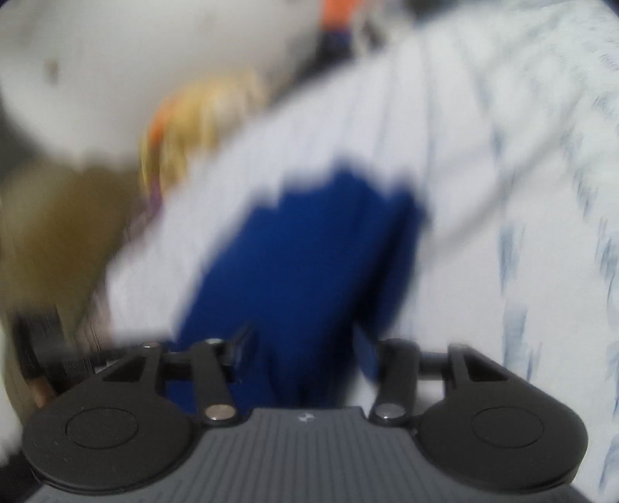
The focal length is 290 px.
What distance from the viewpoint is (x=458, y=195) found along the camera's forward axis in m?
0.20

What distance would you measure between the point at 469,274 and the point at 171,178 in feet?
3.63

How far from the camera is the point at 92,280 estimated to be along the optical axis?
1139 mm

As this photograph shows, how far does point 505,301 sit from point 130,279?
2.844 feet

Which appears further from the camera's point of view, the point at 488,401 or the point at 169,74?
the point at 169,74

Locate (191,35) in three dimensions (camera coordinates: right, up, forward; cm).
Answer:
(-90.9, 176.0, 159.3)

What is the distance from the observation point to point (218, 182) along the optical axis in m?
0.69

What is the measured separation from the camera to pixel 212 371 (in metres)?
0.07

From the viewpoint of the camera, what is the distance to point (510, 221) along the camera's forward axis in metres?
0.16

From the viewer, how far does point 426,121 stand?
28.9 cm

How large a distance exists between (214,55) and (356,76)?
1894 mm

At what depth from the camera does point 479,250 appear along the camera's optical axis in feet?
0.55

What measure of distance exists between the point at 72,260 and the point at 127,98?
63.31 inches

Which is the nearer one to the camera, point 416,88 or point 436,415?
point 436,415

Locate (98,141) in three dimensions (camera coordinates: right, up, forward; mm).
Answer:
(-1837, 1042, 1857)

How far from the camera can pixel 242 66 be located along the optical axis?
6.077 ft

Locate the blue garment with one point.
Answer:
[310, 251]

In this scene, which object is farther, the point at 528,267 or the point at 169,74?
the point at 169,74
